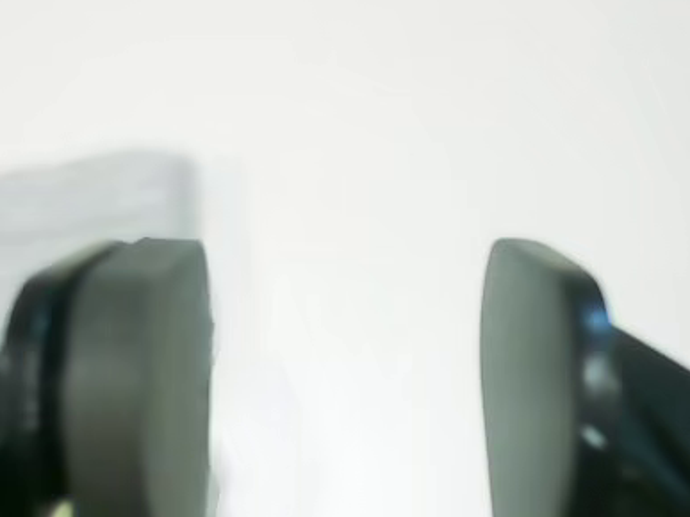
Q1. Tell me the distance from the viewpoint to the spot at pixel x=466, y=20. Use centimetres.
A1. 28.8

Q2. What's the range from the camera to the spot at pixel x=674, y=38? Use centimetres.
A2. 29.7

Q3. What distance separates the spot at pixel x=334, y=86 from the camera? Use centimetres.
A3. 27.4

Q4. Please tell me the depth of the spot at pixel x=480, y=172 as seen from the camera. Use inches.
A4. 10.6

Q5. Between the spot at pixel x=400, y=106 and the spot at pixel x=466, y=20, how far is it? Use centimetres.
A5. 3.6

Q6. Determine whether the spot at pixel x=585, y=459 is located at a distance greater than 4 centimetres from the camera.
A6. Yes

